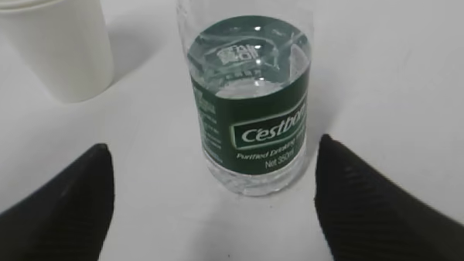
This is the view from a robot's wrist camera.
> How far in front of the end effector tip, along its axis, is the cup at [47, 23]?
Approximately 4.9 in.
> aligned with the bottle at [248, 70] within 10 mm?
Nope
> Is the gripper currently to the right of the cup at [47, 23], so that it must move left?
Yep
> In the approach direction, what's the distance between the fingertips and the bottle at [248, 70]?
Something like 1.4 in.
